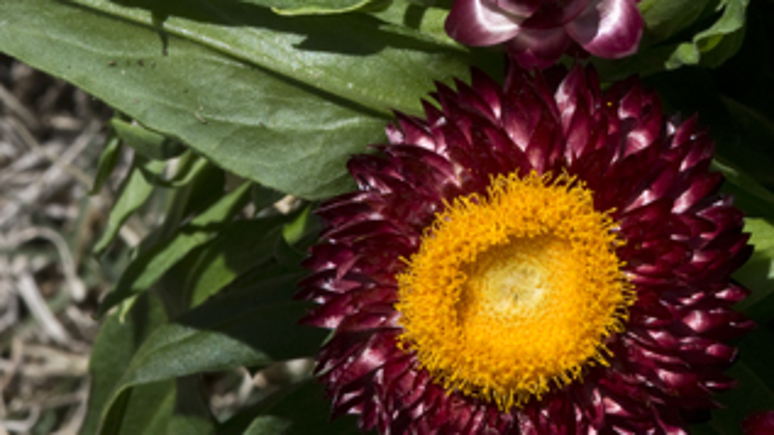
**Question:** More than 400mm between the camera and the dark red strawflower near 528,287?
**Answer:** no

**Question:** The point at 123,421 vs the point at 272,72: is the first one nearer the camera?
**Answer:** no

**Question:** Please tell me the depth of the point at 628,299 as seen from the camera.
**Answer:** 288mm

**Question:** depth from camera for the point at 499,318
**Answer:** 287mm

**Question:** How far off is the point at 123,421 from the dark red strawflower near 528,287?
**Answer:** 110mm

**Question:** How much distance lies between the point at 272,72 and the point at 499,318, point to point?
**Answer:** 42mm

